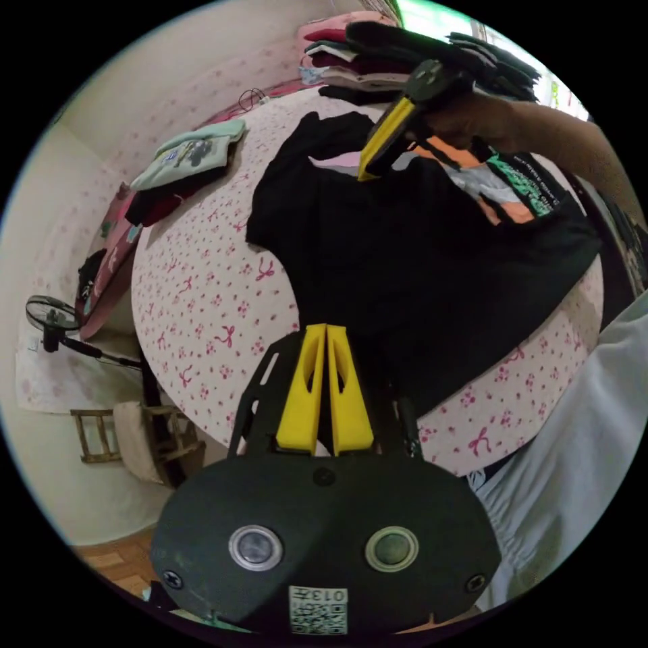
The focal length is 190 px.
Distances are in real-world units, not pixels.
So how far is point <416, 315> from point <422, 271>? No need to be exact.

About 5 centimeters

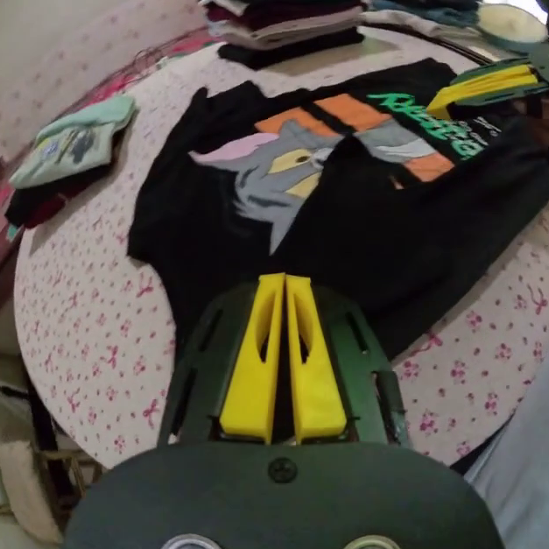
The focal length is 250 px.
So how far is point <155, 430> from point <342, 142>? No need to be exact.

About 41 centimeters

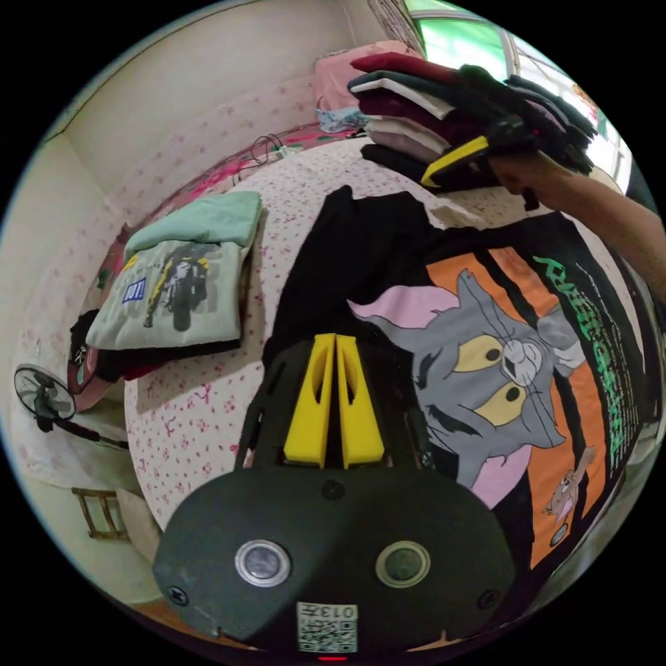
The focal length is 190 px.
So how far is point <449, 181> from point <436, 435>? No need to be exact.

About 43 centimeters

